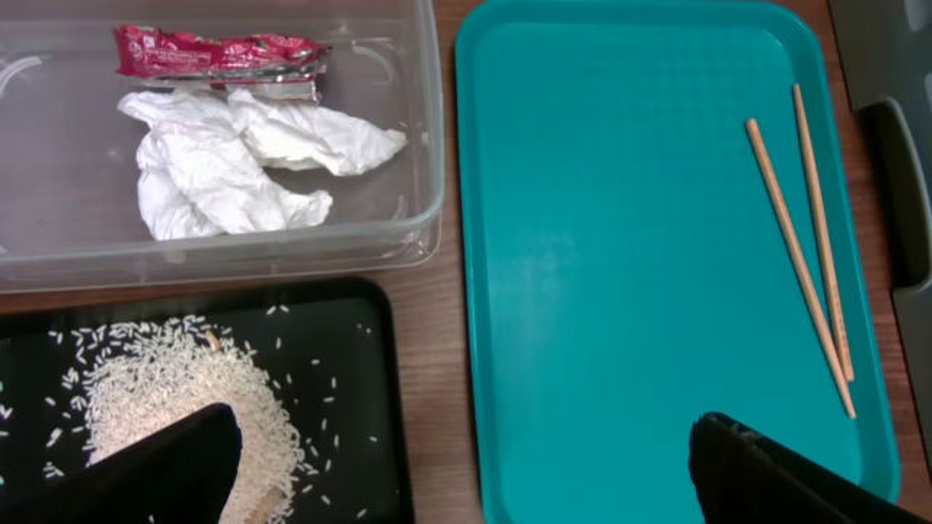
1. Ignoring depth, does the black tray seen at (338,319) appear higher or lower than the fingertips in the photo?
higher
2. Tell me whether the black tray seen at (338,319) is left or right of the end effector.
left
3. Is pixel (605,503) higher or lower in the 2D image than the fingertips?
lower
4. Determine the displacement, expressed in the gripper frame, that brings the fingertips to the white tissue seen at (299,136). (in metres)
left 0.106 / up 0.013 / forward 0.232
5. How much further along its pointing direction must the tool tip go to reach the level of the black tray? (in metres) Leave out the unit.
0.204
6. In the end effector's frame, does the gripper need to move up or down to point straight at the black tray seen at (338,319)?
down
